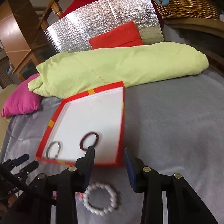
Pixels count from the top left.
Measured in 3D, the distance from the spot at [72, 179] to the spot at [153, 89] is 0.314m.
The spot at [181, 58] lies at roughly 0.264m from the camera.
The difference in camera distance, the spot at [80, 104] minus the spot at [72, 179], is 0.319m.
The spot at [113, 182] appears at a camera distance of 0.156m.
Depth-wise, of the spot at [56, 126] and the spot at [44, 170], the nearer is the spot at [44, 170].
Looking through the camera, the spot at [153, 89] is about 0.306m away.
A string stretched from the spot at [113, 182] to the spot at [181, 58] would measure 0.394m.
